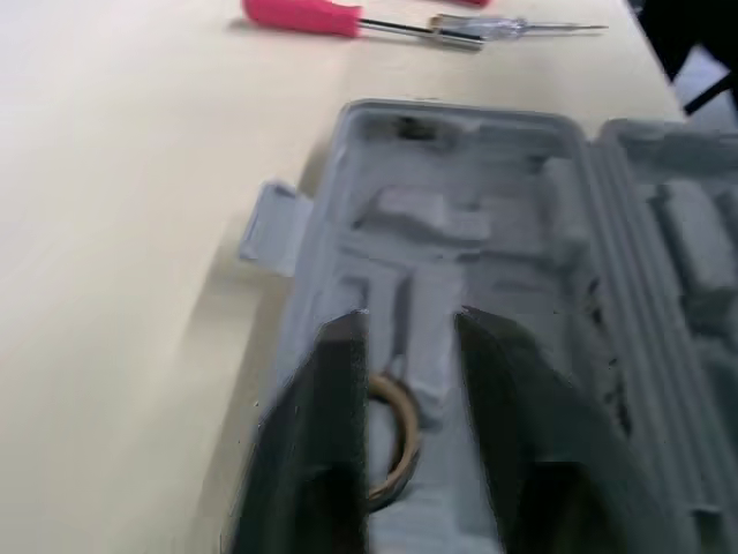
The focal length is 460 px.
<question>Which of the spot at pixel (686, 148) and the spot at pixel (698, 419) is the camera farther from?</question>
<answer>The spot at pixel (686, 148)</answer>
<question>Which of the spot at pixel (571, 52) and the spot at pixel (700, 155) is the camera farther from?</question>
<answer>The spot at pixel (571, 52)</answer>
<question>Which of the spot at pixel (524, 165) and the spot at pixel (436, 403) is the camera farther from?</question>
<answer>The spot at pixel (524, 165)</answer>
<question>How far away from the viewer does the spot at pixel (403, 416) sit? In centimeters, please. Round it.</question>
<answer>Approximately 14 cm</answer>
